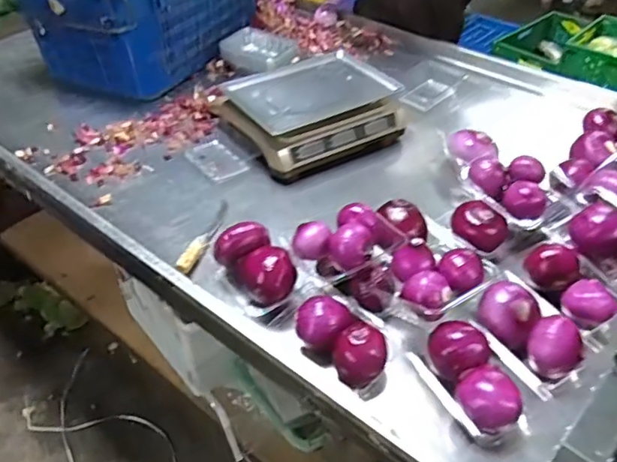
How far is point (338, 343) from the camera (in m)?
0.697
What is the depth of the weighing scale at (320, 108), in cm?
107.6
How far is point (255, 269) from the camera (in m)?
0.757
